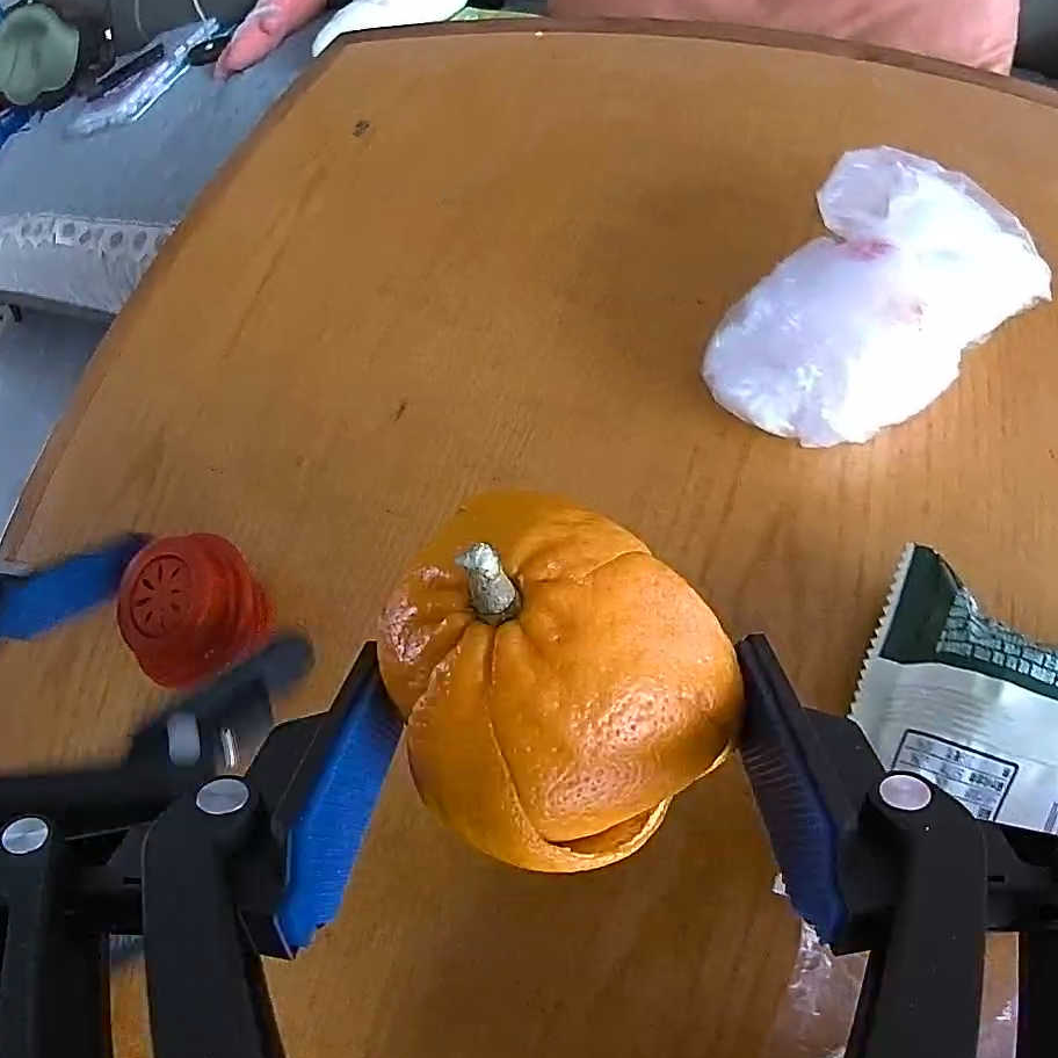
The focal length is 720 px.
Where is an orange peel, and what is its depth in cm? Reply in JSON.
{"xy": [562, 685], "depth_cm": 9.1}
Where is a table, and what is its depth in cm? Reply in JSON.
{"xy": [509, 220], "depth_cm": 23.0}
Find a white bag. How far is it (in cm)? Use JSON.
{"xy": [869, 325], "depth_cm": 15.2}
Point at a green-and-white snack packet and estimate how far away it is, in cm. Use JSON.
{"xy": [1031, 719], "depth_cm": 11.4}
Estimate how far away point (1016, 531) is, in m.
0.157
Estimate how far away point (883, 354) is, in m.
0.152
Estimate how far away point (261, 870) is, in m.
0.065
